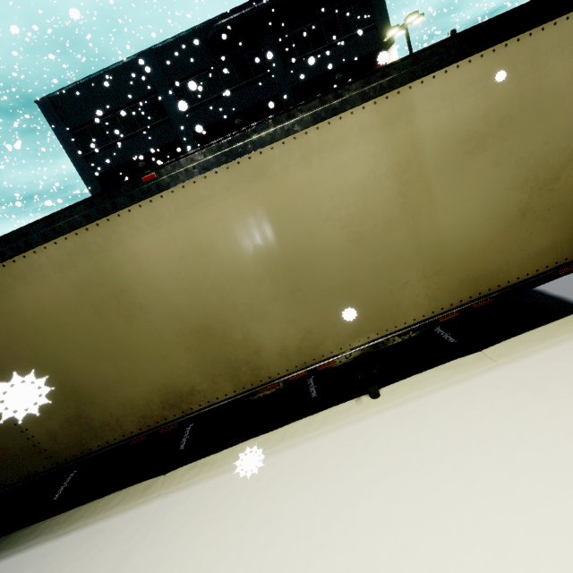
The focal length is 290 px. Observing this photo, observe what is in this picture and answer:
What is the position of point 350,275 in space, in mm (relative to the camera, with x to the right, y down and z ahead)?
(732, -128, 3277)

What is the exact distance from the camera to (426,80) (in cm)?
275

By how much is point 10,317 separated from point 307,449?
150 inches

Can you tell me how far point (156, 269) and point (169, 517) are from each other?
3177 millimetres

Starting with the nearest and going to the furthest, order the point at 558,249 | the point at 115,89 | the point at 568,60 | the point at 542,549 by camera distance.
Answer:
the point at 542,549 < the point at 568,60 < the point at 558,249 < the point at 115,89

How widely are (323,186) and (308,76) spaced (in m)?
22.9

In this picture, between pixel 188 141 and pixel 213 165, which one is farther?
pixel 188 141

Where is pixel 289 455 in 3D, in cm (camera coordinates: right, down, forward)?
(4, 223, 379)

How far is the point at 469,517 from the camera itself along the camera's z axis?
2492 mm

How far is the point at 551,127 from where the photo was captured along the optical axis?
9.73 feet

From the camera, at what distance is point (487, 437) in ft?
9.93

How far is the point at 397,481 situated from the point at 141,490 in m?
3.67

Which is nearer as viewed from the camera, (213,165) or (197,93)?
(213,165)

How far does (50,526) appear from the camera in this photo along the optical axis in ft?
14.0

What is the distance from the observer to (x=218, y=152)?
279cm

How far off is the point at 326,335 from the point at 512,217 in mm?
2486

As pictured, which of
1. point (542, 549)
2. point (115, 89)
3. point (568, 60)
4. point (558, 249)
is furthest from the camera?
point (115, 89)

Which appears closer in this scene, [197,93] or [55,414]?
[55,414]

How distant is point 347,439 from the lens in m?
3.67

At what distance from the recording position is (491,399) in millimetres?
3377

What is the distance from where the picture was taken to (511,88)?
283 centimetres

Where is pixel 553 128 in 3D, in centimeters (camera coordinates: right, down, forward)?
(277, -164, 297)

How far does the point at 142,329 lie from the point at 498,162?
4.29 metres
